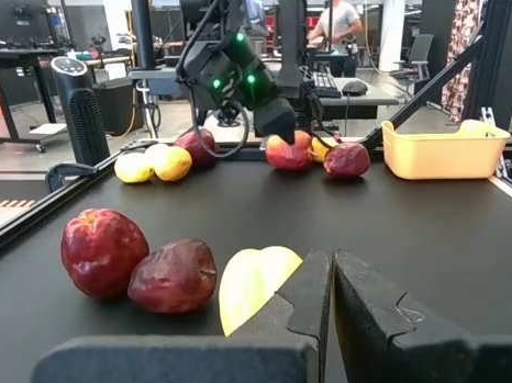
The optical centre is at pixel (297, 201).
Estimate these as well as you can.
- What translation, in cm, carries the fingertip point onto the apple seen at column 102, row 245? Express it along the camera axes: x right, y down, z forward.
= (-18.7, 2.1, 21.1)
